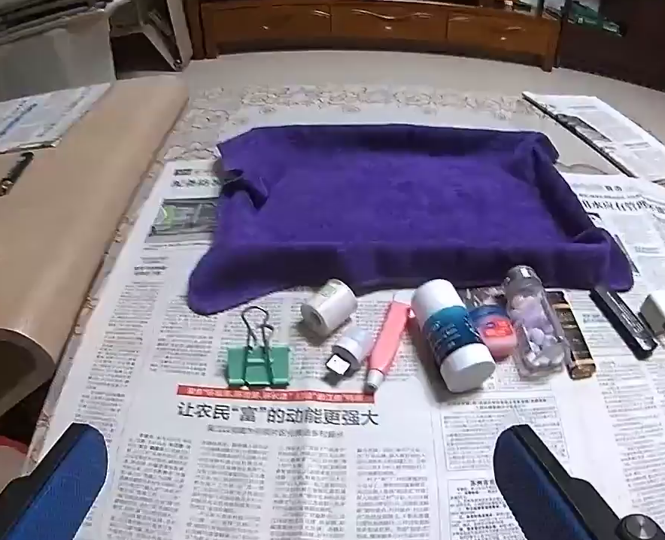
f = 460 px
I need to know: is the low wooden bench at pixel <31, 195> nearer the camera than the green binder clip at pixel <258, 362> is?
no
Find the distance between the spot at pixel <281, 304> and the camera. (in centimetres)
35.7cm
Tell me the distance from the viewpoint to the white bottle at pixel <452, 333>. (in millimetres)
296mm
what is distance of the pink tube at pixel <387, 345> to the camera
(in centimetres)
31.6cm
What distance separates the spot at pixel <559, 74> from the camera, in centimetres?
207.0cm
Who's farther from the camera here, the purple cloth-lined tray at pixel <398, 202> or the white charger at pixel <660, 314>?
the purple cloth-lined tray
